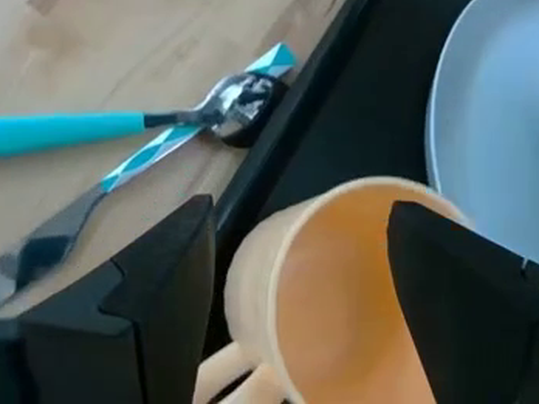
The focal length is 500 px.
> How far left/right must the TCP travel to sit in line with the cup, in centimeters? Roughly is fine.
Right: 2 centimeters.
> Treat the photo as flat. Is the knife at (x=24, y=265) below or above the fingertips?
Below.
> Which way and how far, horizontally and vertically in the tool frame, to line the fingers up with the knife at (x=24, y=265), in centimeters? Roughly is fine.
Left: 11 centimeters; down: 8 centimeters.
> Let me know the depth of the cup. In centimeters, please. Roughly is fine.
24 centimeters.
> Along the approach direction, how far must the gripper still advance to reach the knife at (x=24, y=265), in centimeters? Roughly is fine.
9 centimeters.
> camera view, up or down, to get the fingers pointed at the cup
Down.
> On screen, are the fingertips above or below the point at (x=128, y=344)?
Above.
